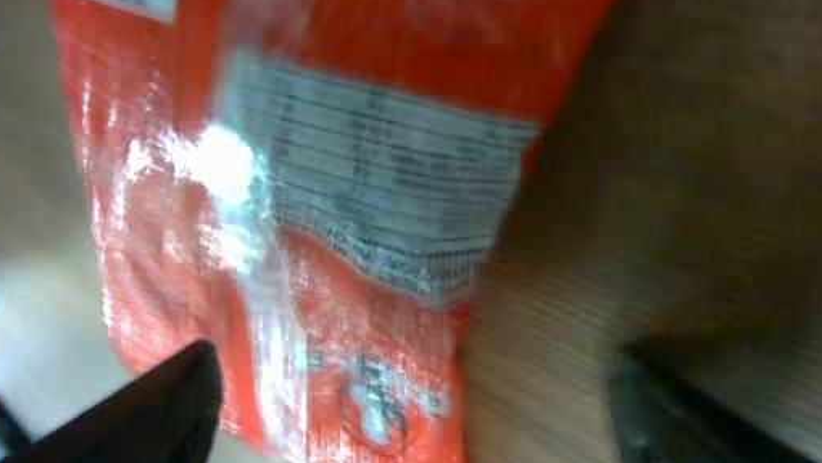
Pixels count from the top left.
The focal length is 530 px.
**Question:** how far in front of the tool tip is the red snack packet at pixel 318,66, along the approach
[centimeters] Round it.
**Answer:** Approximately 2 centimeters.

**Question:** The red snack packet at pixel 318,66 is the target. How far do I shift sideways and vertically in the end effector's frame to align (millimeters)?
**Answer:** Left by 16 millimeters, up by 51 millimeters.

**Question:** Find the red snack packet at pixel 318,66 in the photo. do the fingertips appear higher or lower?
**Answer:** Lower.

